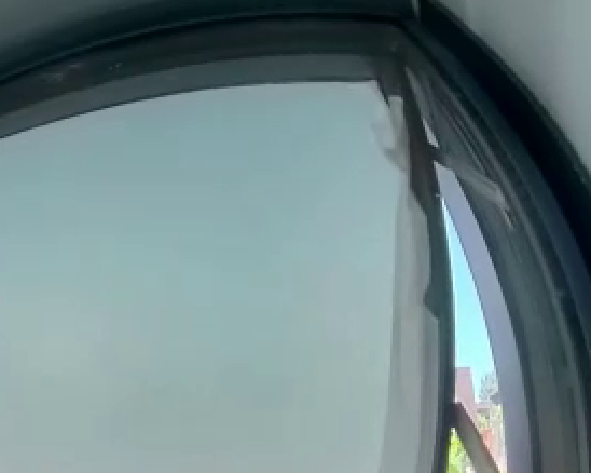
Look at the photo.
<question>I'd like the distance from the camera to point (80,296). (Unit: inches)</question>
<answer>Roughly 15.1 in.</answer>
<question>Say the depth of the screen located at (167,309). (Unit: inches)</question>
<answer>Around 15.8 in.</answer>
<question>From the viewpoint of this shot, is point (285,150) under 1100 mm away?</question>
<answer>yes</answer>
